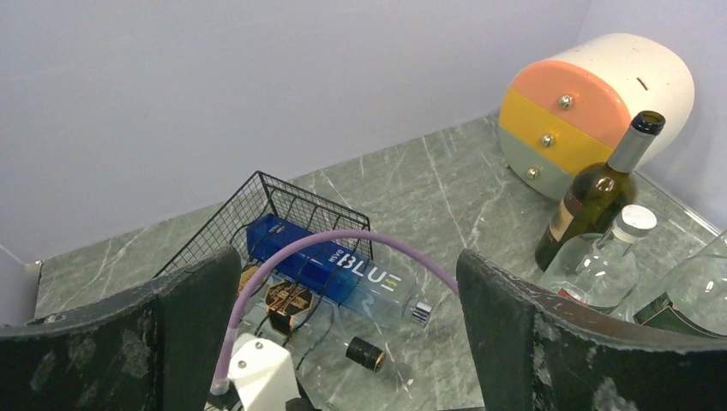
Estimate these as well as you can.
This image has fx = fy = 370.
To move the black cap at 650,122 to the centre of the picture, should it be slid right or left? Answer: Left
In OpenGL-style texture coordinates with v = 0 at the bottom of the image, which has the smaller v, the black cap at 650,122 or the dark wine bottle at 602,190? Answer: The dark wine bottle
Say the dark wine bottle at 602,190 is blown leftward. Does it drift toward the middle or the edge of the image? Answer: The middle
